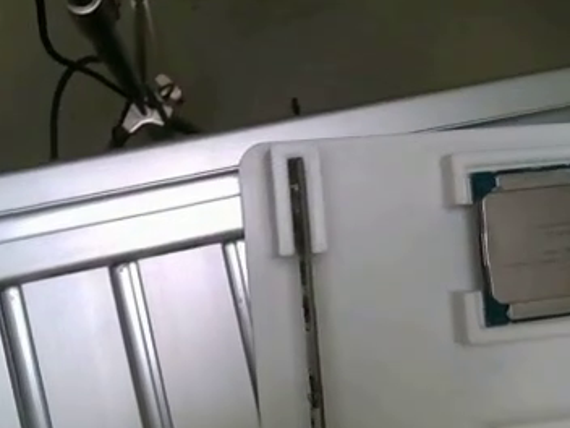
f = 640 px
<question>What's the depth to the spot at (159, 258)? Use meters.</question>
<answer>~0.223 m.</answer>
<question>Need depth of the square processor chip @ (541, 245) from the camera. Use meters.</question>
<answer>~0.212 m.</answer>
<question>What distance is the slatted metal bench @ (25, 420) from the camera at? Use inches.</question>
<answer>~8.5 in.</answer>
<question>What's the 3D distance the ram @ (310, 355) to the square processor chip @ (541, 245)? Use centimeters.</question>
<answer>~8.6 cm.</answer>
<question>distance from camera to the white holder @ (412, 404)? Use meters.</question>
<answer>~0.214 m.</answer>
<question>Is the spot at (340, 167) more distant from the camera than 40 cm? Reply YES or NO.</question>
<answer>NO.</answer>
